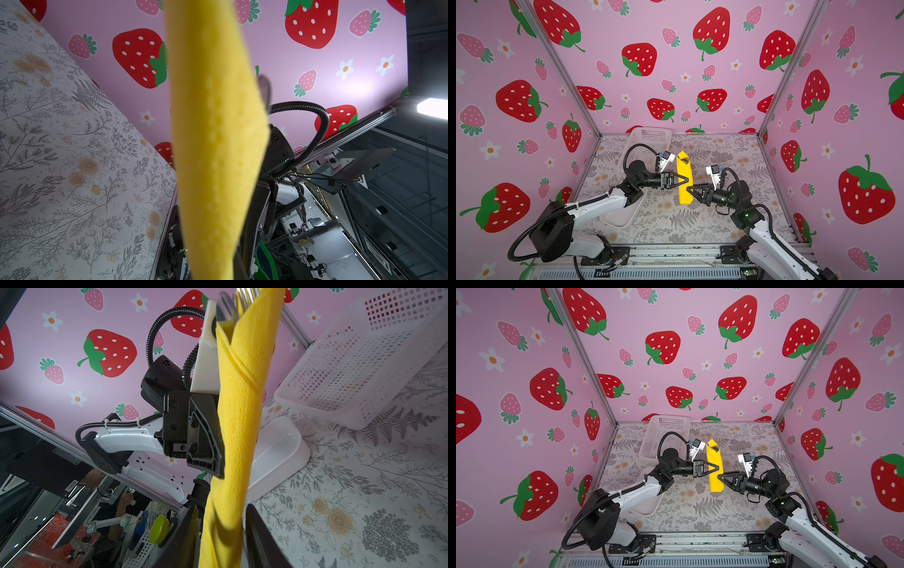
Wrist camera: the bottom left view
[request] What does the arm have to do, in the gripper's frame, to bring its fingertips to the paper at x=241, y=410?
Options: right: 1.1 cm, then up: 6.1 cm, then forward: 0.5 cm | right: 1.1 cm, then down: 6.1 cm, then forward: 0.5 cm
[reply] right: 1.1 cm, then up: 6.1 cm, then forward: 0.5 cm
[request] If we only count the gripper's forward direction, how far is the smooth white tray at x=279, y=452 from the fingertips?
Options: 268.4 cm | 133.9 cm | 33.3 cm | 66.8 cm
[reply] 33.3 cm
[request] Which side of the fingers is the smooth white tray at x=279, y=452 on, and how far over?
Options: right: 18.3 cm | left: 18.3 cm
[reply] right: 18.3 cm
